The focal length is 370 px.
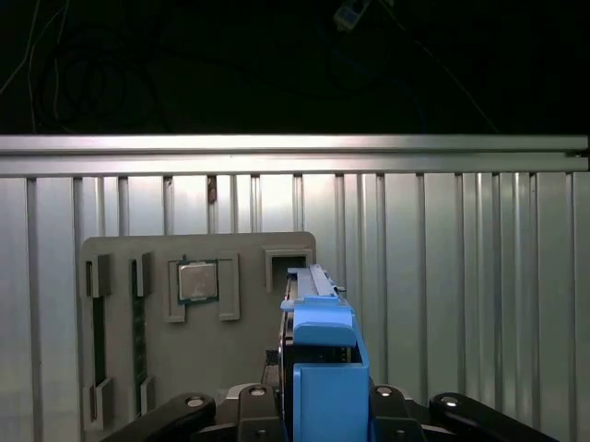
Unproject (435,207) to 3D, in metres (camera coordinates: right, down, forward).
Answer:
(0.138, -0.018, 0.357)

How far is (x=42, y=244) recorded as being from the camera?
1.061 ft

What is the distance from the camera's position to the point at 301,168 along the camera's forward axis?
345 mm

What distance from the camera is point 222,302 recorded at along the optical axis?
12.71 inches

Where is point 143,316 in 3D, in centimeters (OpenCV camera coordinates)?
(-13.4, 8.0, 32.0)

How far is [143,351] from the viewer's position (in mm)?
320

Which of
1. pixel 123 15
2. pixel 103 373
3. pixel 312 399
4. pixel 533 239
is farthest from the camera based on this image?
pixel 123 15

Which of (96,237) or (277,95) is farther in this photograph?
(277,95)

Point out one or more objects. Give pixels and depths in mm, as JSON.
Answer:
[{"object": "grey holder tray", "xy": [121, 369], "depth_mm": 320}, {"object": "disk", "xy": [318, 369], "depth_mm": 107}, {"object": "processor chip", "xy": [195, 281], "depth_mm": 319}]

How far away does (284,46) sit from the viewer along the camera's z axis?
1.173 metres

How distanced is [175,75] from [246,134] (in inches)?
37.47

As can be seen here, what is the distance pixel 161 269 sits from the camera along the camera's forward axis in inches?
12.58

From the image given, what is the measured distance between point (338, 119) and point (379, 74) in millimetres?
209

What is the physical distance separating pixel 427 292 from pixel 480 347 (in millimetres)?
80

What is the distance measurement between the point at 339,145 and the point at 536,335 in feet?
0.911

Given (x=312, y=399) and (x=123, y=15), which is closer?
(x=312, y=399)

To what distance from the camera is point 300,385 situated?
0.347 feet

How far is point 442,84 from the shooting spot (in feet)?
4.011
